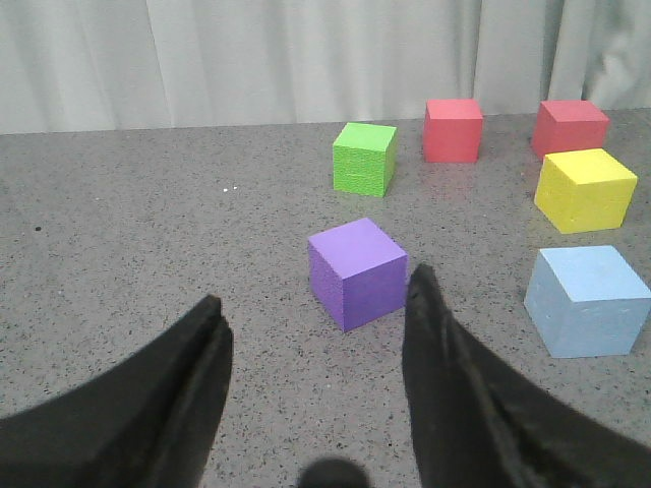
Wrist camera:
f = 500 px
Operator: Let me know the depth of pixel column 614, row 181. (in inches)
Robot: Looks like 18.6 inches.
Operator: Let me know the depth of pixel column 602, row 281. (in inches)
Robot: Looks like 14.2 inches.
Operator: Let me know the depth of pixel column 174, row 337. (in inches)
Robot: Looks like 3.6 inches.
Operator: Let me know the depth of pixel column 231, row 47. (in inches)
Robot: Looks like 26.7 inches.
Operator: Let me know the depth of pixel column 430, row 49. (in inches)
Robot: Looks like 27.0 inches.
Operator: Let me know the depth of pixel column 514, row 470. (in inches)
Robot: Looks like 2.7 inches.
